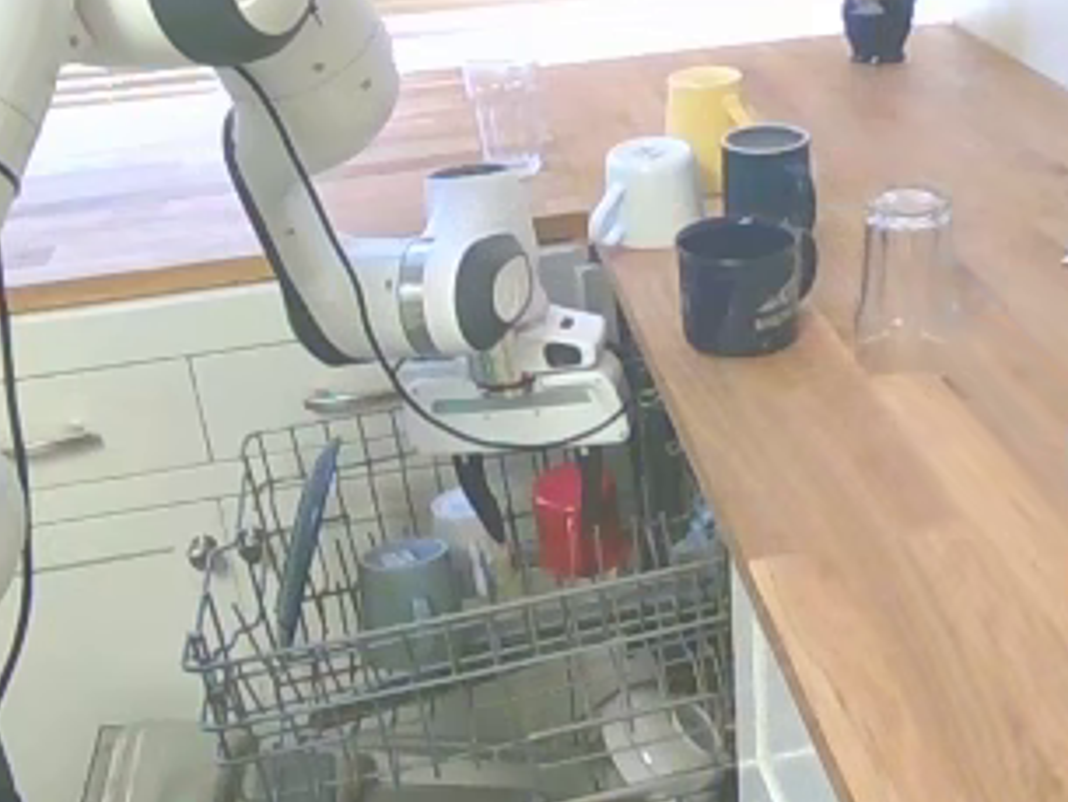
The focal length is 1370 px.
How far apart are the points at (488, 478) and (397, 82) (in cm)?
44.9
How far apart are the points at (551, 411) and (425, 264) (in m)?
0.209
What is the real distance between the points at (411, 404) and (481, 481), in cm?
9.5
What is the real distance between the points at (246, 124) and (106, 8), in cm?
20.1
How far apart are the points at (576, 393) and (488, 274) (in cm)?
18.0
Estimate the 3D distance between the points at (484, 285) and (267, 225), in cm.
16.2
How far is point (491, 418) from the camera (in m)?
1.188
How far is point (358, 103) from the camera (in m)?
0.875
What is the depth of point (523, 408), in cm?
118.0
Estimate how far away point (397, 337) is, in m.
1.045
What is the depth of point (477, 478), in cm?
122.0
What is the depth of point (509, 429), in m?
1.189
